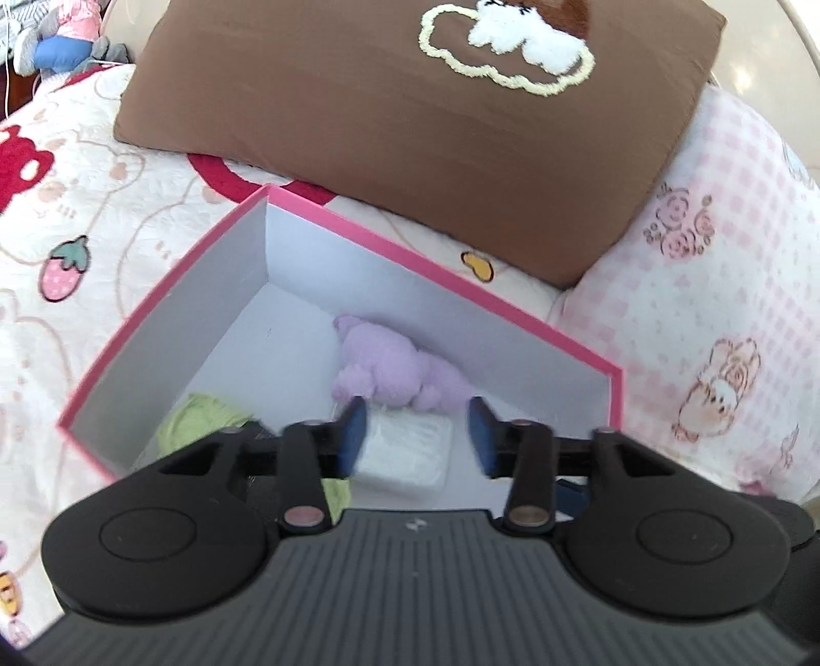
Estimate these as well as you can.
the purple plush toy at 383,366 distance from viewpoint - 25 cm
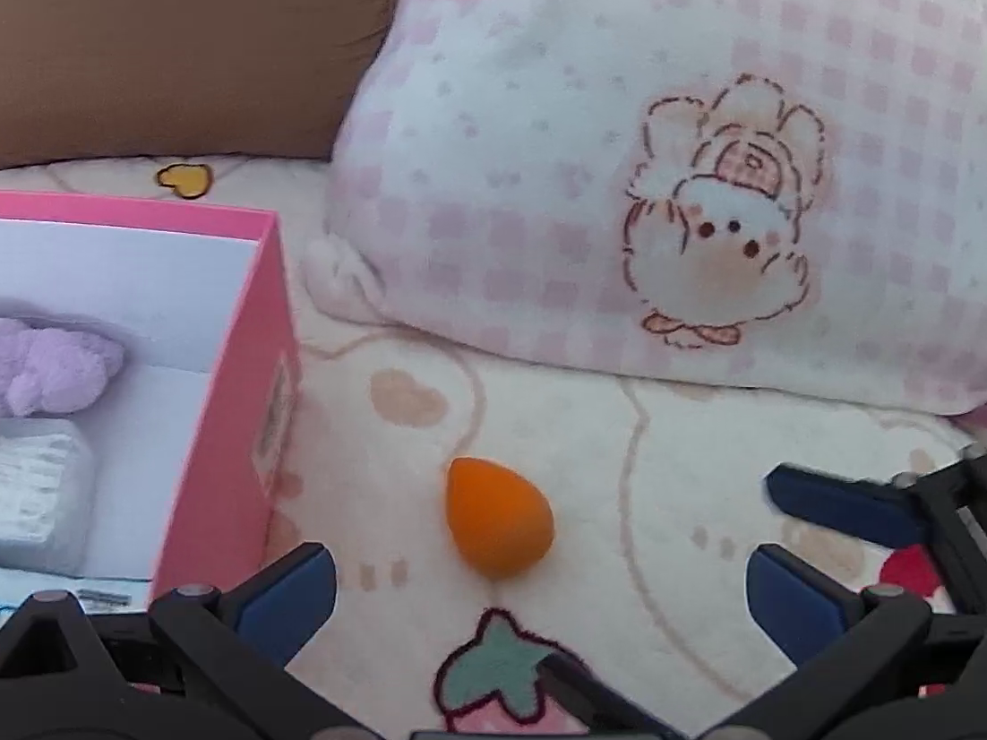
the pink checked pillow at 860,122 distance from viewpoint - 29 cm
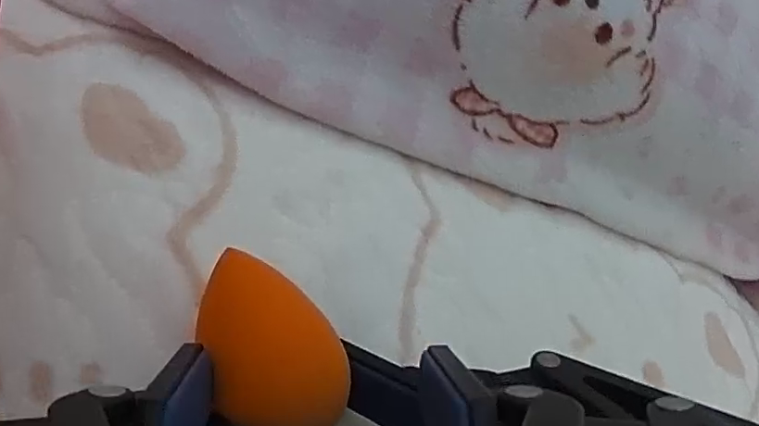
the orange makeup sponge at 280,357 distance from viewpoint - 15 cm
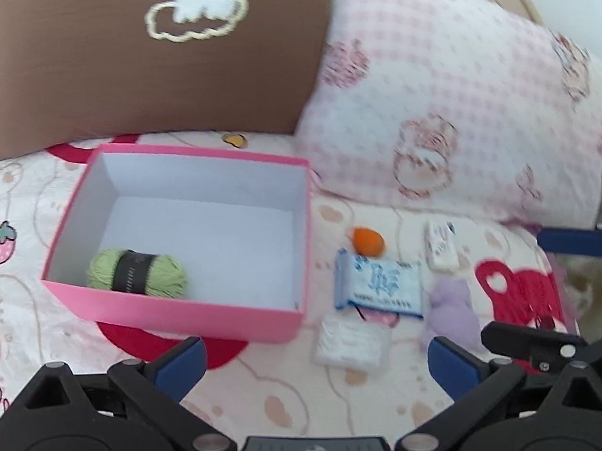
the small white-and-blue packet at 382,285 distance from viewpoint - 47 cm
